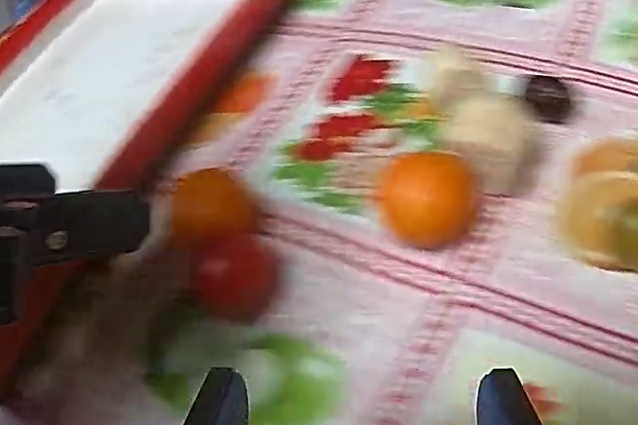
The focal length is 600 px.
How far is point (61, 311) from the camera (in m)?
0.24
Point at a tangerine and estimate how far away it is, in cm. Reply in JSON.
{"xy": [427, 192], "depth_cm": 20.2}
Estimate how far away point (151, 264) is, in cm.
24.5
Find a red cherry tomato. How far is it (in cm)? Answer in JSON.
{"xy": [238, 270], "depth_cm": 20.3}
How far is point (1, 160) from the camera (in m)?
0.32
